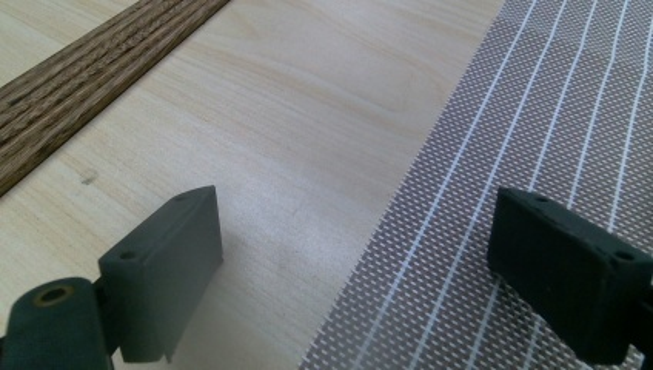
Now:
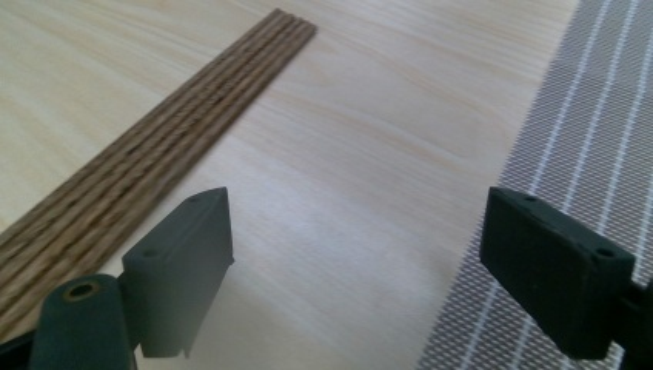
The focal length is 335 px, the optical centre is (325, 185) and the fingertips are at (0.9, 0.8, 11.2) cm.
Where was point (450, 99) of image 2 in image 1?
[384, 53]
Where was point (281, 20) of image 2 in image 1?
out of view
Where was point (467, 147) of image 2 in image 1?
[398, 101]
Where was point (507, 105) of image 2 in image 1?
[444, 60]
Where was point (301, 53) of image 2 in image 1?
[228, 5]
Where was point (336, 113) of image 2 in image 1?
[260, 66]
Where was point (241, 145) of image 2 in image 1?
[149, 98]
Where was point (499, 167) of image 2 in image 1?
[431, 121]
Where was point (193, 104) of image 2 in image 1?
[97, 53]
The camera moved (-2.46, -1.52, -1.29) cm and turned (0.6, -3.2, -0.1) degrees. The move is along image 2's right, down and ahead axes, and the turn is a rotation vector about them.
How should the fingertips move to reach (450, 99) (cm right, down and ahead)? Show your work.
Same point in image 1: (384, 53)
Lens distortion: small
With the camera's turn undone = (384, 53) rotated by (-0.6, 3.2, 0.1) degrees = (403, 56)
Parallax in x = 403 - 450 = -47 px
Pixels from centre = 403 - 325 = 78 px
Depth = (focal length × move right - pixels from centre × move ahead) / parallax = (335 × (-2.46) - 78 × (-1.29)) / (-47) = (-824.1 - (-100.62)) / (-47) = -723.48 / (-47) = 15.4 cm
Right of the camera = (x - centre x) × depth / focal length = (450 - 325) × 15.4 / 335 = 5.7 cm
Down from the camera = (y - centre y) × depth / focal length = (99 - 185) × 15.4 / 335 = -4.0 cm
From the fingertips = (right, down, depth) - fingertips = (5.7, -4.0, 15.4) - (0.9, 0.8, 11.2) = (4.8, -4.8, 4.2) cm
Between the fingers? no
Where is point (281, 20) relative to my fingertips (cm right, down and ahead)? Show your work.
Same point in image 1: out of view, so can't triangulate
Depth ≈ 18.4 cm
Right of the camera = (x - centre x) × depth / focal length = (281 - 325) × 18.4 / 335 = -2.4 cm
Down from the camera = (y - centre y) × depth / focal length = (20 - 185) × 18.4 / 335 = -9.1 cm
From the fingertips = (right, down, depth) - fingertips = (-2.4, -9.1, 18.4) - (0.9, 0.8, 11.2) = (-3.3, -9.9, 7.2) cm
Between the fingers? no
